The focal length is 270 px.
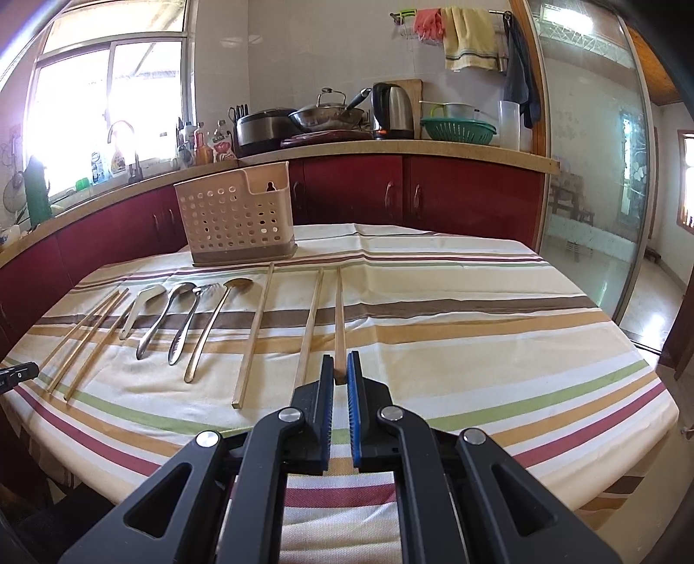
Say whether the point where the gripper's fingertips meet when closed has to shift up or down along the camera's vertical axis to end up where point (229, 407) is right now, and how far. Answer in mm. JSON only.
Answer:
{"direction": "down", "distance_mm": 43}

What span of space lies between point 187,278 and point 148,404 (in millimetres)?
249

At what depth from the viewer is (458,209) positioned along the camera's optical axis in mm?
632

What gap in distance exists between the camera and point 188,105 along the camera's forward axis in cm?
116.7

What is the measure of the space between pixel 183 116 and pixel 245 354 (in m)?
1.805

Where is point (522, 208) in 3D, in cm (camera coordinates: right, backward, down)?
(46.8, -52.8, -22.7)

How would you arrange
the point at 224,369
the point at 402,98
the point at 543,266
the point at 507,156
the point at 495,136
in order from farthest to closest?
the point at 495,136, the point at 402,98, the point at 507,156, the point at 543,266, the point at 224,369

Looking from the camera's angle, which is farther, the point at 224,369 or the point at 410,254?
the point at 410,254

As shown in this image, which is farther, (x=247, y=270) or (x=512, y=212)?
(x=512, y=212)

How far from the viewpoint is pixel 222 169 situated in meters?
0.918

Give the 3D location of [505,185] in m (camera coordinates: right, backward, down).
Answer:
(0.416, -0.527, -0.279)

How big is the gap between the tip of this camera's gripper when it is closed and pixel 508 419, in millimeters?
125

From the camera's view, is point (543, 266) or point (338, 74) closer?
point (543, 266)

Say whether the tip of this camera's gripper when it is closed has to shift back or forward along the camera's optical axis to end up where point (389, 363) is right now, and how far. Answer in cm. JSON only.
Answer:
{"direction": "forward", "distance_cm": 7.2}

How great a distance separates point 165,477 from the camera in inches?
1.86

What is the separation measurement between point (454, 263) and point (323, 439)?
34.8 centimetres

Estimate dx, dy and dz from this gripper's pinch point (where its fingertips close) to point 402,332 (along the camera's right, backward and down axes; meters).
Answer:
(0.056, -0.102, -0.005)

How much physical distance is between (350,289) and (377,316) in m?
0.062

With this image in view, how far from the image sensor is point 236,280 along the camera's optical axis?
325mm

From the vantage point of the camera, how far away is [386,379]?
187 millimetres

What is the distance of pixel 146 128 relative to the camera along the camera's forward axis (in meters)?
1.011

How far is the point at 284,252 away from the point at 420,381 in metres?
0.294

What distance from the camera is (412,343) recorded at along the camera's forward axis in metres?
0.219

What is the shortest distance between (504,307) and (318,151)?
73.5 cm

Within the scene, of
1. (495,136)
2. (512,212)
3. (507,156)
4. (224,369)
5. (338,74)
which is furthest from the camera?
(338,74)

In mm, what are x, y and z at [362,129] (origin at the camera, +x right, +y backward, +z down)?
(113, -1058, -784)

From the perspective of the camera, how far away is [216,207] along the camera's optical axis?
35.7cm
